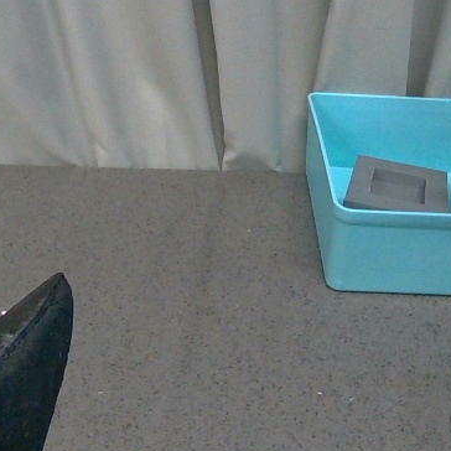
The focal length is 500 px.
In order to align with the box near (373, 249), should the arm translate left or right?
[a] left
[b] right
[b]
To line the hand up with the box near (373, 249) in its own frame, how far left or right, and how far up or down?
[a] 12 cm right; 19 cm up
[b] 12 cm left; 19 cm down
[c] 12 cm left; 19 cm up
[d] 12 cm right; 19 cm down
[d]
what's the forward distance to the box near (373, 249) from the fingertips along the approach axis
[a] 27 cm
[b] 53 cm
[a]
